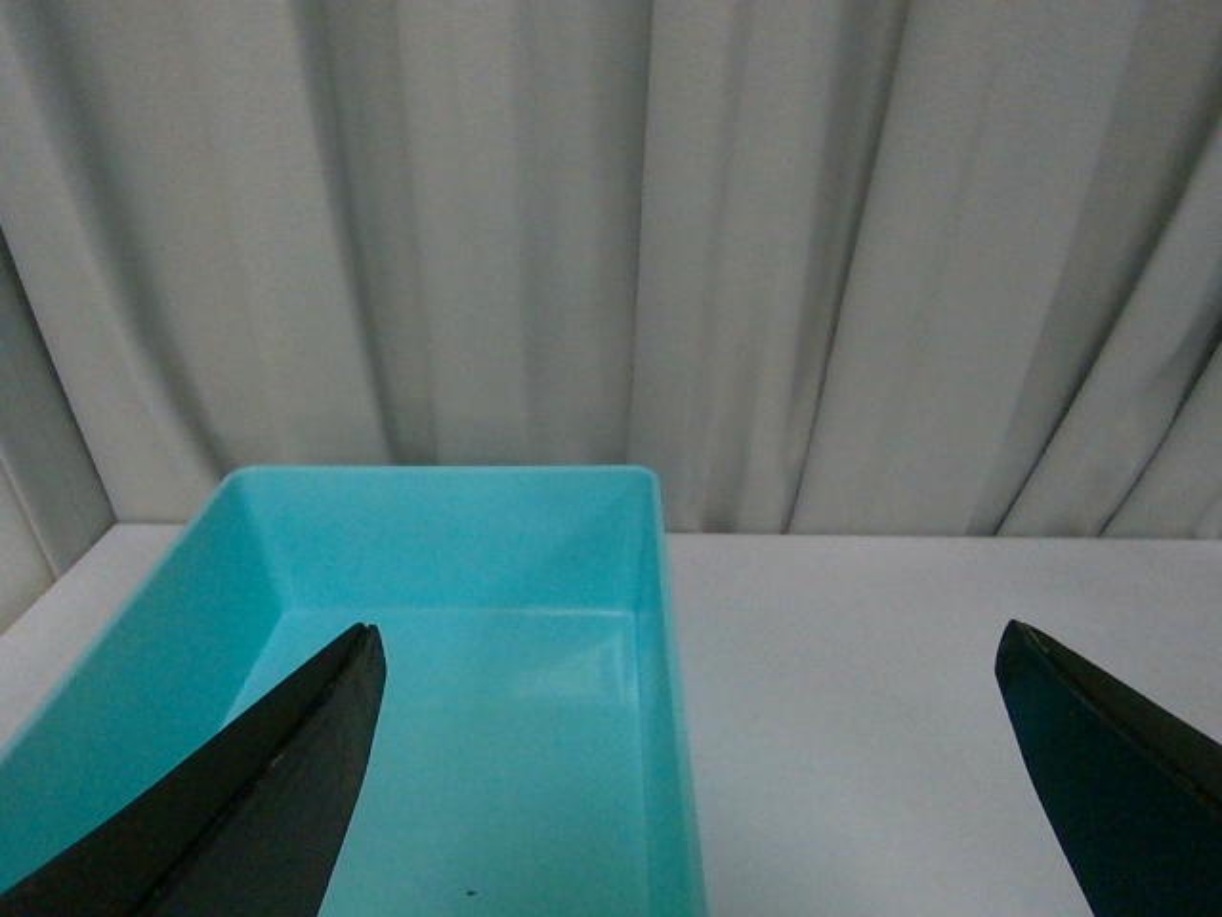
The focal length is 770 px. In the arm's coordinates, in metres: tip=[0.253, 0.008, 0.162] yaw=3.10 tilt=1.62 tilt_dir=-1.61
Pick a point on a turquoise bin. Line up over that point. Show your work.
Turquoise bin: pixel (657, 575)
Going straight down, the gripper lands: below the image
Offset right in the image ≈ 0.017 m
Offset up in the image ≈ 0.215 m
Image right, in the arm's axes = (cos(yaw), sin(yaw)) = (cos(3.10), sin(3.10)) = (-0.999, 0.042)
Image up, in the arm's axes = (-sin(yaw), cos(yaw)) = (-0.042, -0.999)
Move = offset right × image right + offset up × image up = 0.017 × (-0.999, 0.042) + 0.215 × (-0.042, -0.999) = (-0.026, -0.214) m
New position = tip + move = (0.253, 0.008) + (-0.026, -0.214) = (0.227, -0.206) m
Length of the move = √((-0.026)² + (-0.214)²) = 0.216 m
Lined up to begin with (within 0.02 m)? 0.216 ≥ 0.02, so no
